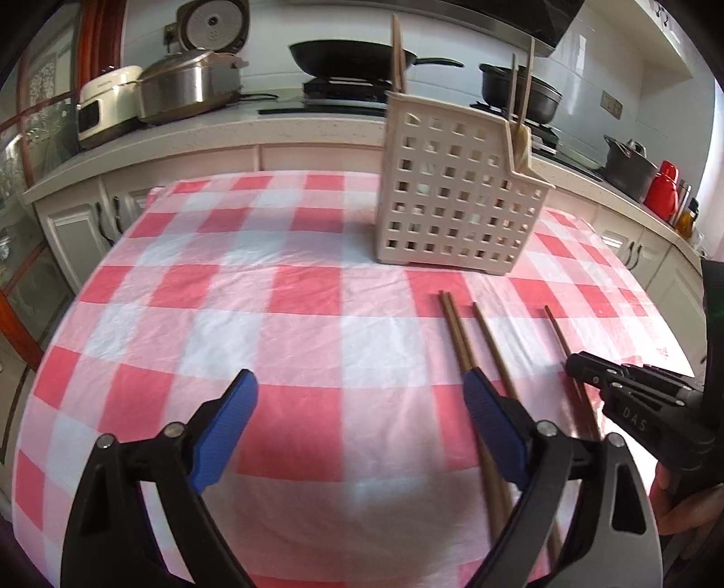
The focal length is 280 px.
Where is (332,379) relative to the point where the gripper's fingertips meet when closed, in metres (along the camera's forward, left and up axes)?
(0.036, 0.017, -0.015)

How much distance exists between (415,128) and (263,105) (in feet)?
1.745

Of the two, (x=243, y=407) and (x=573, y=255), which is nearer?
(x=243, y=407)

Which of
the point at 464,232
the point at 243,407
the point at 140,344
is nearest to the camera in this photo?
the point at 243,407

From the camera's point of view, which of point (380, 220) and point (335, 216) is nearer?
point (380, 220)

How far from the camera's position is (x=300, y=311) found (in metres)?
0.203

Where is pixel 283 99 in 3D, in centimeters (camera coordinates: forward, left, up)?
(61.9, 21.9, 55.5)

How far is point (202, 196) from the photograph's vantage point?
33.9 cm

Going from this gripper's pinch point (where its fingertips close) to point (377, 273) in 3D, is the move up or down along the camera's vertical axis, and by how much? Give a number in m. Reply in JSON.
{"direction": "up", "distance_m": 0.055}

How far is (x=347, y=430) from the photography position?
14.3 cm

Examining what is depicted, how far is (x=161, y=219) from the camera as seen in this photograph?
291mm

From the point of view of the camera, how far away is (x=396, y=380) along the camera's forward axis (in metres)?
0.169

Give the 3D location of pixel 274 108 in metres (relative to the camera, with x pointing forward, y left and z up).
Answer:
(0.387, 0.149, 0.326)

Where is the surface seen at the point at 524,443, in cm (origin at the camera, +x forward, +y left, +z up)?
(6.6, -5.0, -4.5)

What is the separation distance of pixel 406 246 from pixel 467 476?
0.188 metres

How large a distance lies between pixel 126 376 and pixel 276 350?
11.9 centimetres

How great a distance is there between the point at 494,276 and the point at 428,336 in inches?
4.60

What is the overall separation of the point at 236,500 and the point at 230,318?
0.420 ft

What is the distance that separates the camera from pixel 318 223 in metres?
0.297

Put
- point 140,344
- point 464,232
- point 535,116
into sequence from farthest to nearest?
point 535,116
point 464,232
point 140,344

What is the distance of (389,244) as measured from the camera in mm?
243

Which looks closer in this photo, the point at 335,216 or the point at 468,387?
the point at 468,387

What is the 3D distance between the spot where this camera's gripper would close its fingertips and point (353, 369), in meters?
0.043

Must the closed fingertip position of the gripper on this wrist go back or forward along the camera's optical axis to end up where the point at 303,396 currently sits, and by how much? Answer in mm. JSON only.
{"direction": "forward", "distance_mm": 25}

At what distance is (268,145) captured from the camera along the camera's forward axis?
0.378 meters

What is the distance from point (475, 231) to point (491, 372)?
12.0cm

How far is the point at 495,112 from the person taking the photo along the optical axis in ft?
1.757
